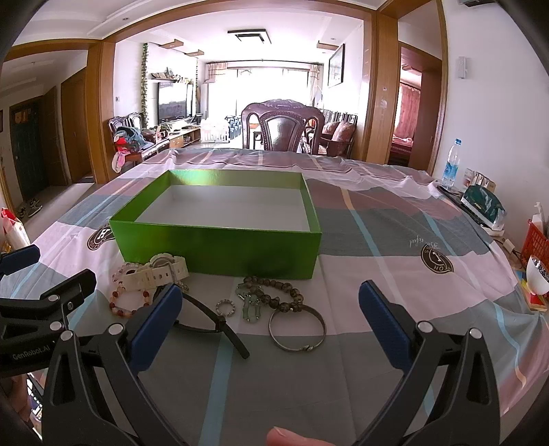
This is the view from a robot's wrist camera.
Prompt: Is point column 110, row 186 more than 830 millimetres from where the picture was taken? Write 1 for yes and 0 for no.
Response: 0

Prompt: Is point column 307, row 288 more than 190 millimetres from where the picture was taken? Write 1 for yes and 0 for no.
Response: 1

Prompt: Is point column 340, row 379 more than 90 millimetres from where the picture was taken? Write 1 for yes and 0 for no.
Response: 1

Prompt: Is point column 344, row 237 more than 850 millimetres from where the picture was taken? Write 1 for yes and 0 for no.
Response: 0

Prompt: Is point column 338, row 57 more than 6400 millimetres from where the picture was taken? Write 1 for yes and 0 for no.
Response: 0

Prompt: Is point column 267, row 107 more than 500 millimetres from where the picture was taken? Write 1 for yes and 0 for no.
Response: 1

